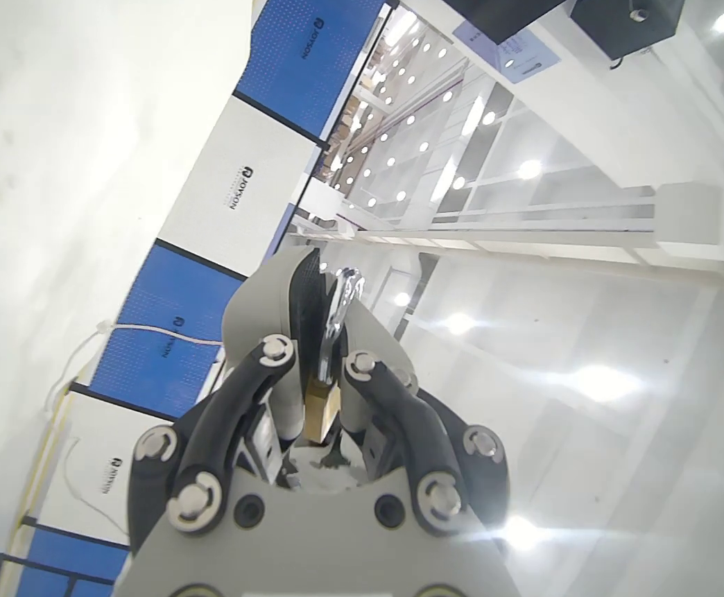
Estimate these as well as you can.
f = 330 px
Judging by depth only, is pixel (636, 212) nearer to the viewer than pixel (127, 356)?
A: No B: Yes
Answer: A: No
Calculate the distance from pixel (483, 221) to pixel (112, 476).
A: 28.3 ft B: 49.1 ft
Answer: A: 28.3 ft
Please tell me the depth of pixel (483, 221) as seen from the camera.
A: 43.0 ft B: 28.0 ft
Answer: B: 28.0 ft
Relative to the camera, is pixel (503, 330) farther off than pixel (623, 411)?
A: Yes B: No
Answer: A: Yes
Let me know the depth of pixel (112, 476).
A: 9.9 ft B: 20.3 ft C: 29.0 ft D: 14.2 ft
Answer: A: 9.9 ft
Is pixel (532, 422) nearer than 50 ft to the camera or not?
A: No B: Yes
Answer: B: Yes
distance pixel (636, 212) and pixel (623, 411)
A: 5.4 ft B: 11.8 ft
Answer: B: 11.8 ft
